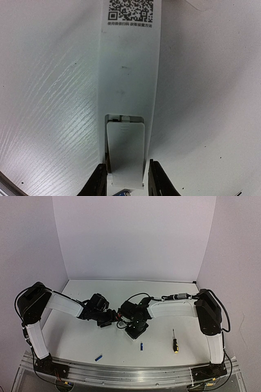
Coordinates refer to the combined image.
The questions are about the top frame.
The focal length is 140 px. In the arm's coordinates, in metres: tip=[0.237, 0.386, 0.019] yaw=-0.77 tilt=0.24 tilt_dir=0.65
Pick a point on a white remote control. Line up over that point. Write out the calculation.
White remote control: at (128, 73)
Spot straight below the gripper: (126, 169)
Error right in the image ≈ 0.002 m
Error up in the image ≈ 0.068 m
Image right, in the arm's axes = (cos(yaw), sin(yaw)) = (cos(-0.77), sin(-0.77)) = (0.718, -0.696)
Image up, in the arm's axes = (-sin(yaw), cos(yaw)) = (0.696, 0.718)
Move = error right × image right + error up × image up = 0.002 × (0.718, -0.696) + 0.068 × (0.696, 0.718) = (0.049, 0.047) m
Target = tip + move = (0.237, 0.386) + (0.049, 0.047) = (0.286, 0.433) m
Length of the move = √(0.049² + 0.047²) = 0.068 m
Already lined up (within 0.02 m)? 0.068 ≥ 0.02, so no
